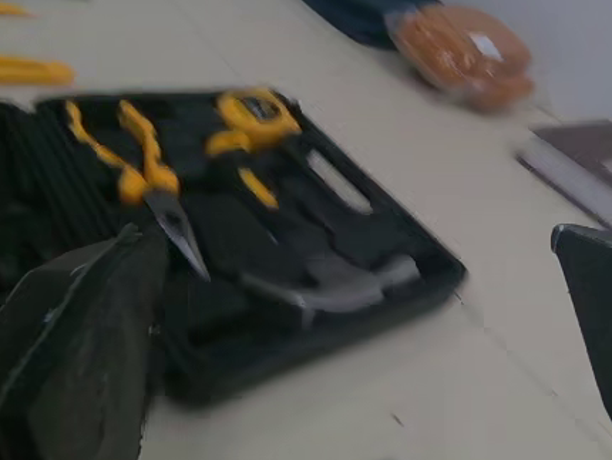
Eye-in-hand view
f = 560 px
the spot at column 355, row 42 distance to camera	69.1 cm
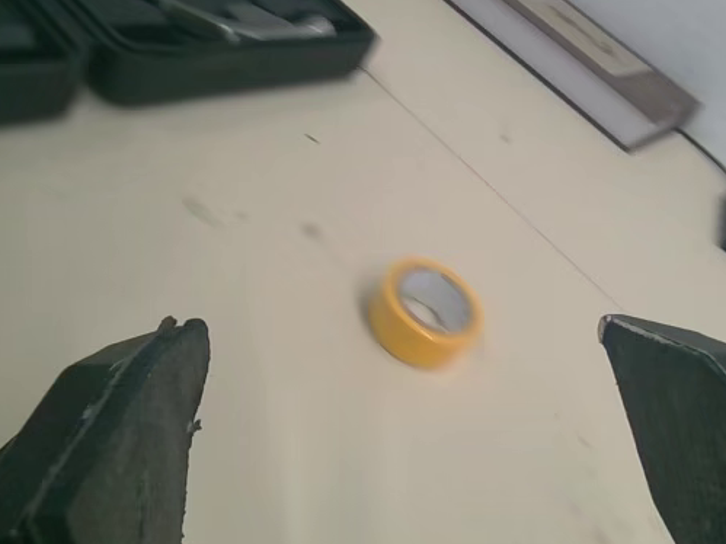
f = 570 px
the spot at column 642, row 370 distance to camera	8.7 cm
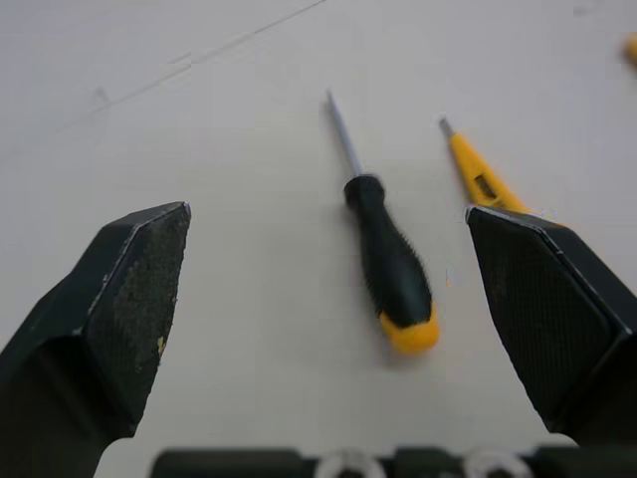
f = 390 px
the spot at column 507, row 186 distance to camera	19.0 cm
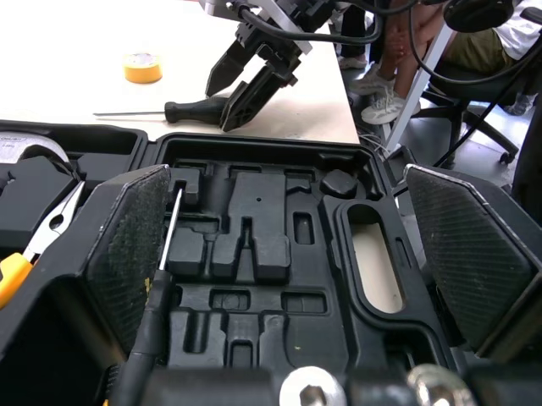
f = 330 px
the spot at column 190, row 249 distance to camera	20.7 cm
